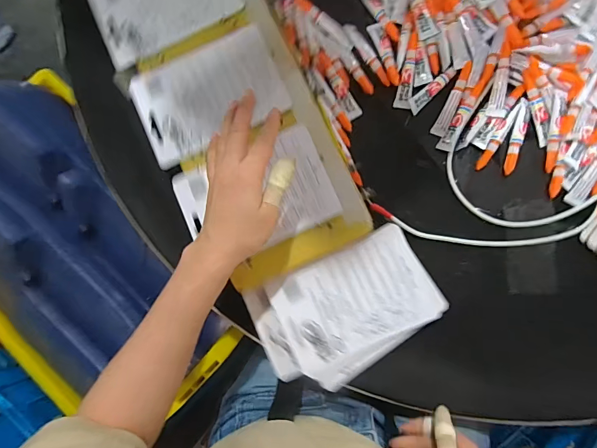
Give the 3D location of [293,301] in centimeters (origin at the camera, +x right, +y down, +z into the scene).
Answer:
(-0.5, 8.7, 41.8)

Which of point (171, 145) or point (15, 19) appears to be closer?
point (171, 145)

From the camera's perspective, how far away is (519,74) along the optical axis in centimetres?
44.6

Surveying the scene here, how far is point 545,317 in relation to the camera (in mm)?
420

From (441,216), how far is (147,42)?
0.401 metres

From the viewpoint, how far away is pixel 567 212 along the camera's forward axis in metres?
0.430

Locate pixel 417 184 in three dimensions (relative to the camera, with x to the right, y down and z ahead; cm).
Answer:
(14.1, -4.5, 44.9)

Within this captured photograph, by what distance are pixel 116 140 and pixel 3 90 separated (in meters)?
0.265

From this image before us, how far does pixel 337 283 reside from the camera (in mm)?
418

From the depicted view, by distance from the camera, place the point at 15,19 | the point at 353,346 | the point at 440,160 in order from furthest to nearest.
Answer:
the point at 15,19 > the point at 440,160 > the point at 353,346

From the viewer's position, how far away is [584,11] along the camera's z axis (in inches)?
17.55

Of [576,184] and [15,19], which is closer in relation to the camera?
[576,184]

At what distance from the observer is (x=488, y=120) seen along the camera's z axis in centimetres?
44.2

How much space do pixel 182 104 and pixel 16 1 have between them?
1642mm

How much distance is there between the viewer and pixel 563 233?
42.9cm

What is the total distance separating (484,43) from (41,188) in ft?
2.036

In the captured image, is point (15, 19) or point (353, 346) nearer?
point (353, 346)

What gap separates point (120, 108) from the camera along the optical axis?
1.566 ft

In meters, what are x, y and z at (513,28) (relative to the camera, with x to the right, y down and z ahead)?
(0.245, -0.220, 0.443)

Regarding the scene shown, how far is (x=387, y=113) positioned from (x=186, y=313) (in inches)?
12.79

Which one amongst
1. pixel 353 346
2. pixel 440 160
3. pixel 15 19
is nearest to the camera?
pixel 353 346

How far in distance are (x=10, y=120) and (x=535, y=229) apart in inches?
28.35

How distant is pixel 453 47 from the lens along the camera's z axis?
453 mm
